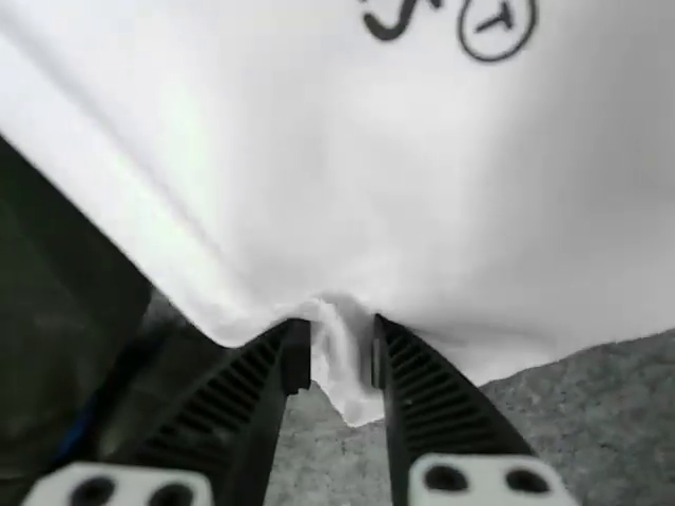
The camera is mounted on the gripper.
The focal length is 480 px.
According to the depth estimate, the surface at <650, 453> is 15.0 centimeters from the camera.
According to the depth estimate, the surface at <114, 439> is 10.6 centimeters from the camera.
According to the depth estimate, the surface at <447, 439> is 8.5 centimeters from the camera.
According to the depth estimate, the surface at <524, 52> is 9.1 centimeters from the camera.
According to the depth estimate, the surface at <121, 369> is 11.6 centimeters from the camera.
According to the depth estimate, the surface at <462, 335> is 12.1 centimeters from the camera.
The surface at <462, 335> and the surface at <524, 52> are 6.6 centimeters apart.
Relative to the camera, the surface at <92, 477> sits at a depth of 7.4 centimeters.
